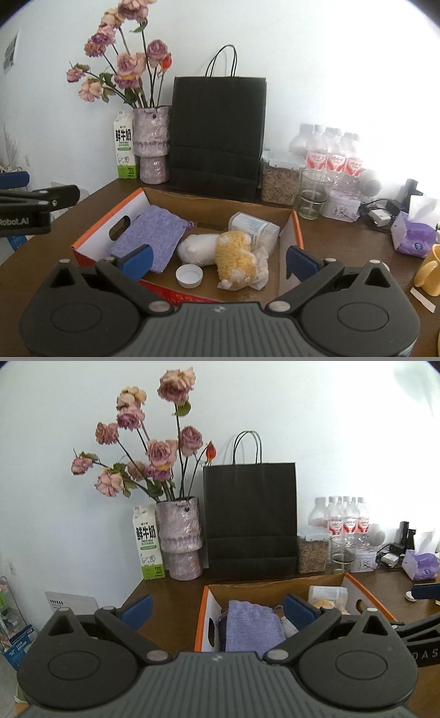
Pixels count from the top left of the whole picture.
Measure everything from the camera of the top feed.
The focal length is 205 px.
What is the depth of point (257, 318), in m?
0.05
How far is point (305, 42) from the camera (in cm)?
42.0
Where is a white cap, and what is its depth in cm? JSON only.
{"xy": [189, 275], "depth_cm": 29.5}
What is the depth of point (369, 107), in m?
0.44
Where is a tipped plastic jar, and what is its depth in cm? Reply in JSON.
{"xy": [256, 227], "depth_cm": 33.5}
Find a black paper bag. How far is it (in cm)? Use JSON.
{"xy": [217, 131], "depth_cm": 50.8}
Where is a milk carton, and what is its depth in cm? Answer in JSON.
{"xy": [124, 146], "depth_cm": 61.2}
